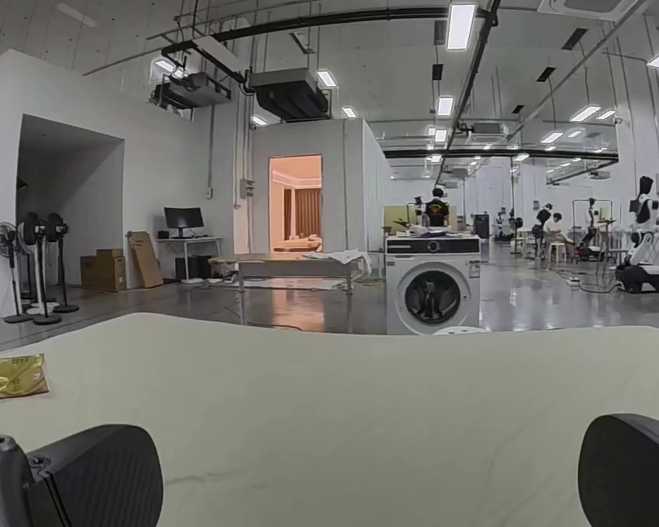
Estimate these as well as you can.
Along the camera's viewing axis, pixel 292,12 is 6.24 meters out.
From the lens, pixel 553,236 is about 7.13 meters away.
From the lens, pixel 117,156 is about 5.29 meters away.
Pixel 592,85 sits 6.44 meters from the camera.
In camera coordinates, pixel 194,110 has a depth of 7.00 meters.
The distance between the lens and pixel 398,446 is 0.56 meters.
